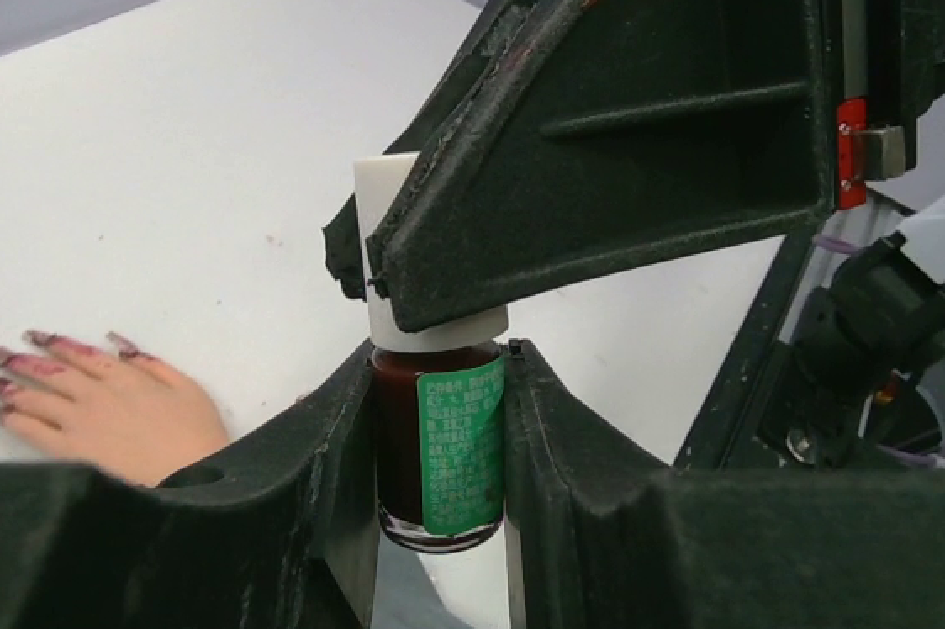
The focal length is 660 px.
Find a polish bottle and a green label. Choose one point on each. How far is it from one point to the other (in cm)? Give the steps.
Polish bottle: pixel (436, 377), depth ≈ 11.2 cm
Green label: pixel (463, 399), depth ≈ 11.3 cm
Offset across the image ≈ 0.6 cm
Depth offset = 11.3 − 11.2 = 0.1 cm
Straight-line distance = √(offset across the image² + depth offset²) = √(0.6² + 0.1²) = 0.6 cm
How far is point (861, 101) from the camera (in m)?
0.116
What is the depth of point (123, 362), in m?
0.414
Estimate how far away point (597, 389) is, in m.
0.508
